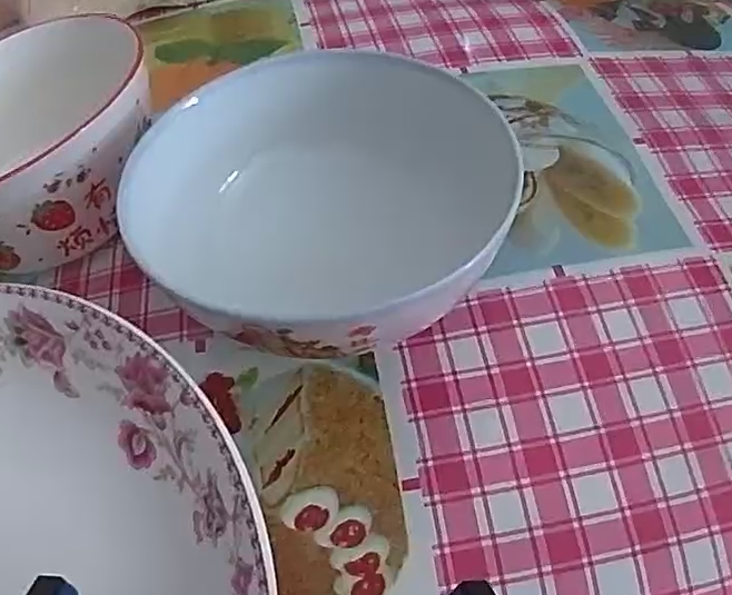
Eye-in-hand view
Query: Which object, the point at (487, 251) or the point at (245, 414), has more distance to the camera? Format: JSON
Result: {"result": "point at (245, 414)"}
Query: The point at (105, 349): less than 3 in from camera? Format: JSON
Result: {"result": false}
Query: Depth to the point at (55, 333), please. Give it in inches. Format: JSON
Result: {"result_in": 6.3}
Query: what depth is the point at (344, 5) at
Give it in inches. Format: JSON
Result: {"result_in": 13.8}
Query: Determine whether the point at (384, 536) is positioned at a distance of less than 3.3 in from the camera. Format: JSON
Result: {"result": false}
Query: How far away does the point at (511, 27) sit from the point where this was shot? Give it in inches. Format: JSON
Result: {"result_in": 12.7}
